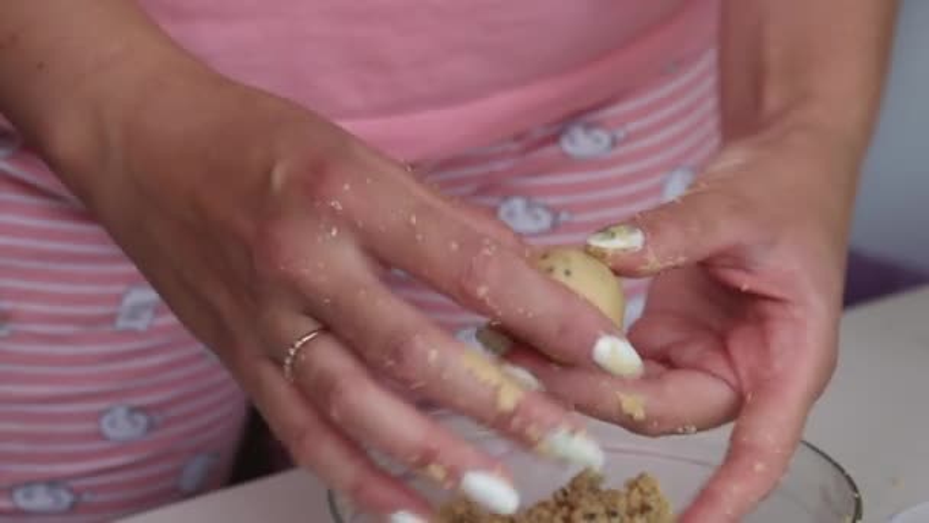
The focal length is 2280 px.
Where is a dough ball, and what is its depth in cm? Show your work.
Position in the image: (587, 280)
Edge pixels: (547, 251), (624, 308)
Apparent span = √((624 − 547)² + (308 − 251)²) = 96 px
Real span ≈ 3.0 cm
Depth = focal length × real span / apparent span = 2280 × 3.0 / 96 = 71.2 cm
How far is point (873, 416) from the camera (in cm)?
92.6
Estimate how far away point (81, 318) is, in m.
0.957
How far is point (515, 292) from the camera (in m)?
0.662
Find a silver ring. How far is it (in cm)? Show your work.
Position in the image: (298, 350)
Edge pixels: (284, 378), (320, 326)
Apparent span = √((320 − 284)² + (378 − 326)²) = 63 px
Real span ≈ 1.9 cm
Depth = focal length × real span / apparent span = 2280 × 1.9 / 63 = 68.8 cm
